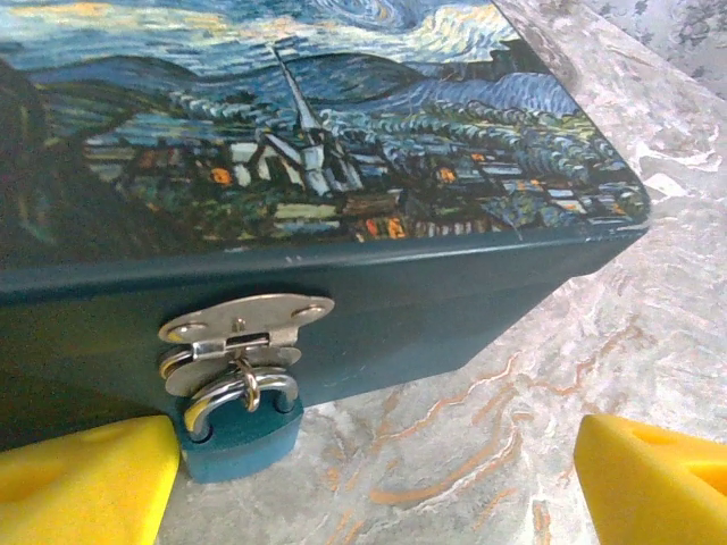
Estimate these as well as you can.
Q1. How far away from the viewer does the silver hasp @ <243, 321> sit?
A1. Looks like 6.4 centimeters.

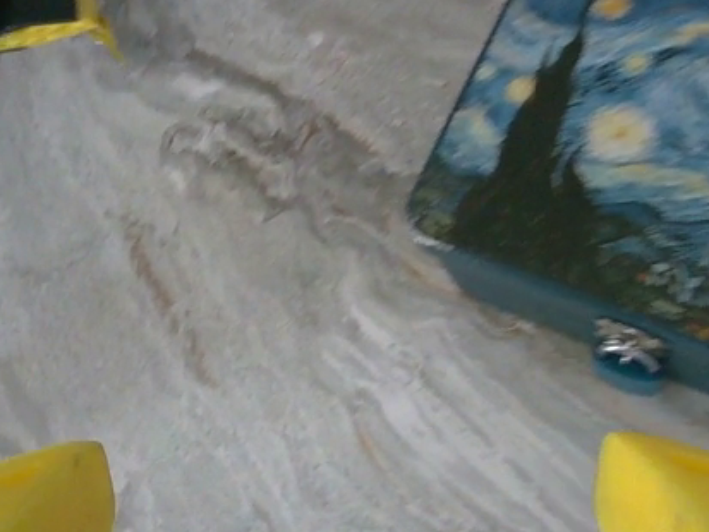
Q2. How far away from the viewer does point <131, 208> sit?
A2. Looks like 39.1 centimeters.

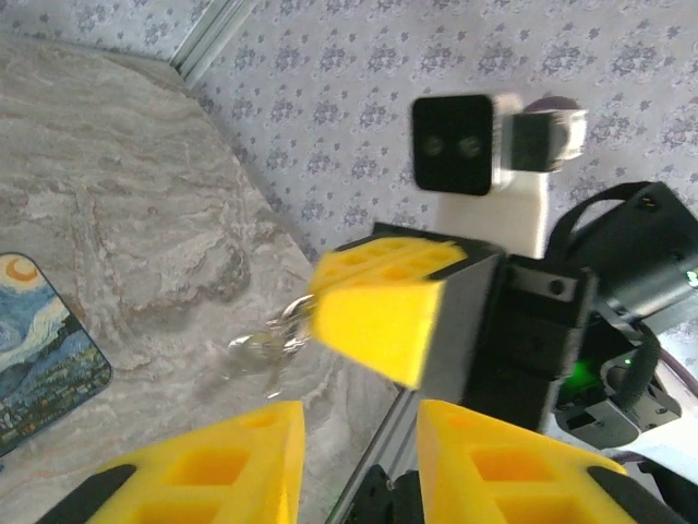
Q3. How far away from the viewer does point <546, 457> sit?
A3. Looks like 6.6 centimeters.

